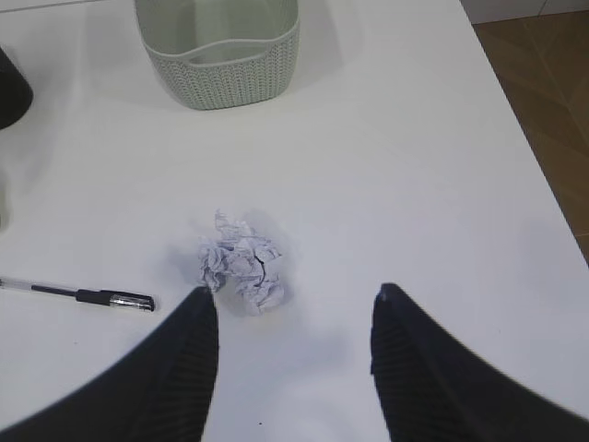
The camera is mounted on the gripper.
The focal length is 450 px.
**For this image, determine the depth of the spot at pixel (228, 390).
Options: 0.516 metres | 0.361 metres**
0.361 metres

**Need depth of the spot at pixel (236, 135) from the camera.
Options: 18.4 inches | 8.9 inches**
18.4 inches

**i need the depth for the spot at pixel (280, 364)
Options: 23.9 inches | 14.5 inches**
14.5 inches

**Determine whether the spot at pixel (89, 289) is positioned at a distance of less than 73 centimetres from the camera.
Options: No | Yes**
Yes

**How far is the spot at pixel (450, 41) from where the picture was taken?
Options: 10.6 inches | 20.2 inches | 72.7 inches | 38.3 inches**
20.2 inches

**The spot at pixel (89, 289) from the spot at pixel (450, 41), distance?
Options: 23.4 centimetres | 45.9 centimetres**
45.9 centimetres

